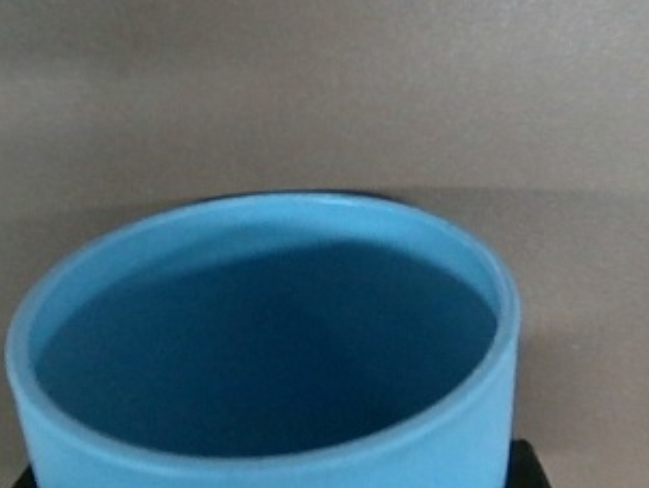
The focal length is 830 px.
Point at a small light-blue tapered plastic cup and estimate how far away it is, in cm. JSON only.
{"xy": [263, 383], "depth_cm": 16.8}
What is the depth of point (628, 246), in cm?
16.6
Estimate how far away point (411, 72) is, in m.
0.155
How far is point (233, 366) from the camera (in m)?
0.165
